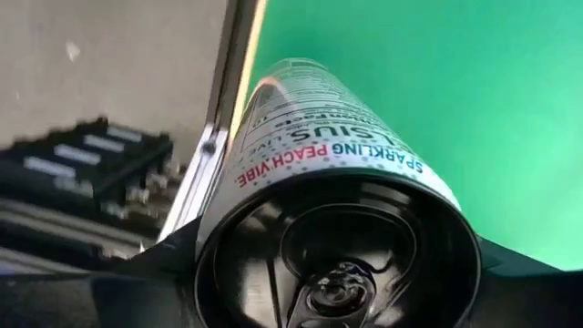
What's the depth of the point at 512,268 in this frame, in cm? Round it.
I'd estimate 6cm.

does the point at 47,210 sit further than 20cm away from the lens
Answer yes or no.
yes

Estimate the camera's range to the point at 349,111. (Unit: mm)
Looks like 92mm.

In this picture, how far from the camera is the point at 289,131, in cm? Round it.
Close to 8cm.

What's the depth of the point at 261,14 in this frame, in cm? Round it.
I'd say 21cm.

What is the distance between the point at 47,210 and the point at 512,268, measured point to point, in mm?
approx 343mm

